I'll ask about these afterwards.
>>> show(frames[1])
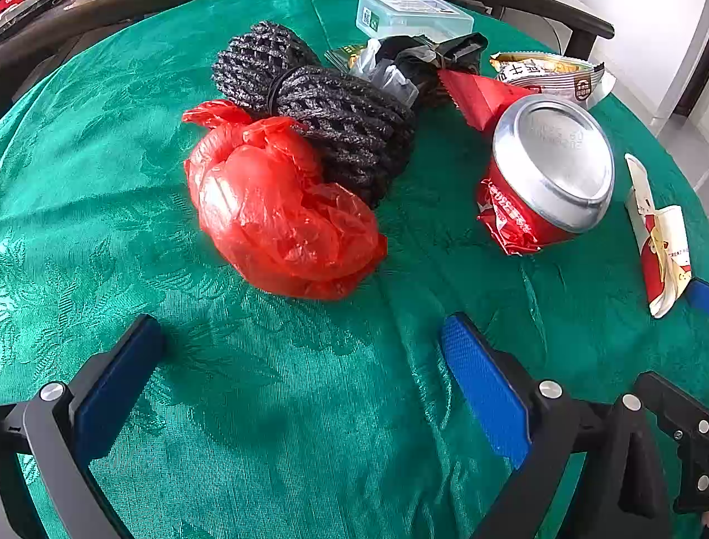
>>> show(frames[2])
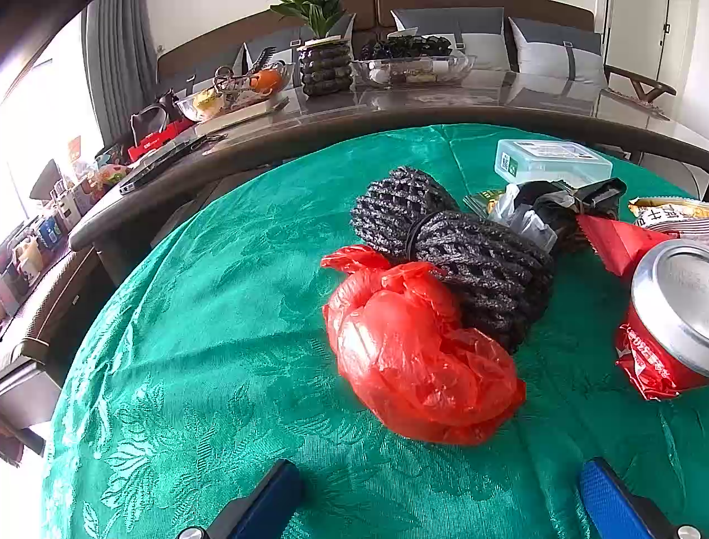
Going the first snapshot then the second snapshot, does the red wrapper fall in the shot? Yes
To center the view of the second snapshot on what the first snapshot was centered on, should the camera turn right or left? Right
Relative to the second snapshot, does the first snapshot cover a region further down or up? Down
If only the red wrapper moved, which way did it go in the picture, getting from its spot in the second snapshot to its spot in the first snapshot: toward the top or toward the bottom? Toward the top
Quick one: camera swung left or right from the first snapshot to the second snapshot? Left
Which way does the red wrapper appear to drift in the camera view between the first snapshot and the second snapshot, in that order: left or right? Right
